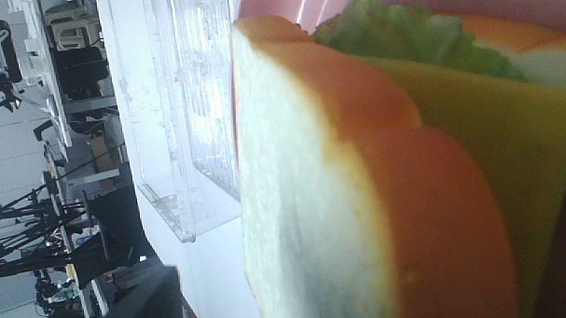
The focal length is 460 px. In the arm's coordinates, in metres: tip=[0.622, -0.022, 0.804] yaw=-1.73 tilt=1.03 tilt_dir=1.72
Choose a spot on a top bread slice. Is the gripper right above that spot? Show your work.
Top bread slice: at (356, 246)
Going straight down, the gripper lands at: (283, 292)
Offset right in the image ≈ 0.031 m
Offset up in the image ≈ 0.047 m
Image right, in the arm's axes = (cos(yaw), sin(yaw)) = (cos(-1.73), sin(-1.73)) = (-0.159, -0.987)
Image up, in the arm's axes = (-sin(yaw), cos(yaw)) = (0.987, -0.159)
Move = offset right · image right + offset up · image up = 0.031 · (-0.159, -0.987) + 0.047 · (0.987, -0.159) = (0.041, -0.038) m
New position = tip + move = (0.622, -0.022) + (0.041, -0.038) = (0.663, -0.060) m
Length of the move = √(0.041² + (-0.038)²) = 0.056 m
Lined up (within 0.02 m)? 0.056 ≥ 0.02, so no
